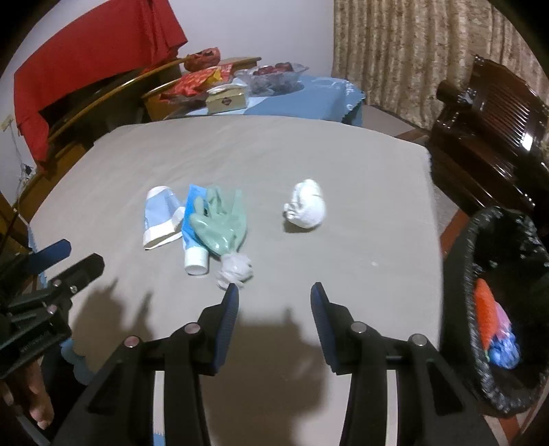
Is the separation between the surface at (217, 332) and the camera under 4 cm?
[1] Yes
[2] No
Answer: 2
Distance, the surface at (217, 332) to the surface at (189, 286)?
[1] 24.0 cm
[2] 7.7 cm
[3] 11.3 cm
[4] 16.5 cm
Answer: 4
Which of the surface at (280, 206) and the surface at (229, 279) is at the front, depth-wise?
[1] the surface at (280, 206)
[2] the surface at (229, 279)
Answer: 2
From the viewpoint of this shot, is the surface at (289, 366) under 7 cm away?
[1] Yes
[2] No
Answer: 2
The surface at (380, 164) or the surface at (253, 264), which one's closer?
[1] the surface at (253, 264)
[2] the surface at (380, 164)
Answer: 1
The surface at (189, 286) is how far from the camera?
[1] 35.0 cm
[2] 22.3 cm
Answer: 2
